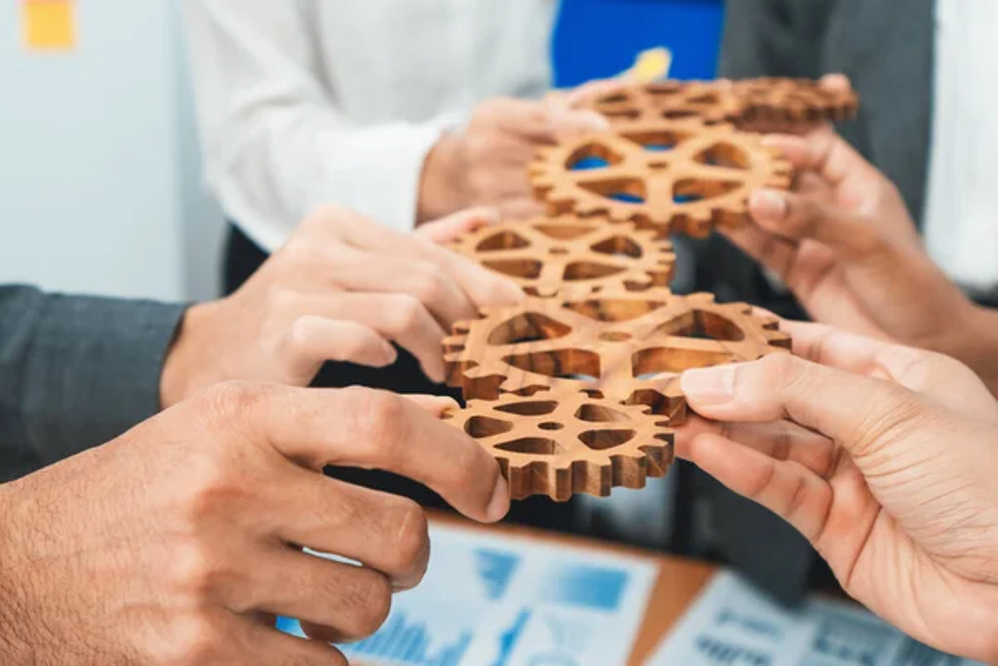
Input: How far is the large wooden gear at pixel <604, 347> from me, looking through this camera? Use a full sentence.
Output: From the viewpoint of this photo, the large wooden gear at pixel <604, 347> is 52.0 cm away.
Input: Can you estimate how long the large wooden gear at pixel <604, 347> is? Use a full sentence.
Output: The actual length of the large wooden gear at pixel <604, 347> is close to 10.3 cm.
